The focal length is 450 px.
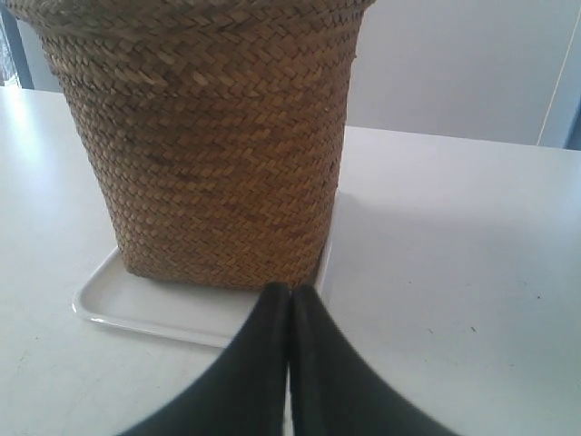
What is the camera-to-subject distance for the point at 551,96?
79.6cm

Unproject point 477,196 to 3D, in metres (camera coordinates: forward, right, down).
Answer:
(0.527, 0.221, -0.003)

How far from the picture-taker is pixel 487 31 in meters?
0.775

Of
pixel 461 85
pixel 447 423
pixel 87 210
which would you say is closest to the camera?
pixel 447 423

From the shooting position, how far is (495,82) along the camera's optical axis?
2.666ft

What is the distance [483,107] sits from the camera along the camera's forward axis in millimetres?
842

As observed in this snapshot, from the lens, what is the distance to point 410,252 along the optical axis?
1.423 ft

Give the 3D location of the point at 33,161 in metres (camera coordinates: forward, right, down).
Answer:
(0.612, -0.347, -0.051)

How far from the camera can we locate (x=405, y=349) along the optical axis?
33.1cm

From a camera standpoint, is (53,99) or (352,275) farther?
(53,99)

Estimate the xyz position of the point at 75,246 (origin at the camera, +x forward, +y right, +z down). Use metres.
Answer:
(0.441, -0.209, 0.047)

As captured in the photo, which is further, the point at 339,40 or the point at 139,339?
the point at 139,339

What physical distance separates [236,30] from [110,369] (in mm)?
243

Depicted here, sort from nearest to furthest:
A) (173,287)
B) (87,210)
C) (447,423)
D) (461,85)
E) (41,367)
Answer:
1. (447,423)
2. (41,367)
3. (173,287)
4. (87,210)
5. (461,85)

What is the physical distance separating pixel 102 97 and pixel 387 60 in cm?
67.3

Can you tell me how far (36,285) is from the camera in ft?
1.290

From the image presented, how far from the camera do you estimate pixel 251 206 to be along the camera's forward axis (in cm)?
31.8

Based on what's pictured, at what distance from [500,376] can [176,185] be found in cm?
25.9

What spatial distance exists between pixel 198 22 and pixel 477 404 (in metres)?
0.287

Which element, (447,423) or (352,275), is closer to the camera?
(447,423)

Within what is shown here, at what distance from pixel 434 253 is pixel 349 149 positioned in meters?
0.254

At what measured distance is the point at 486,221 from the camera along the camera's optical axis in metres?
0.481

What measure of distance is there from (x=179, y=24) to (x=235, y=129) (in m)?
0.072
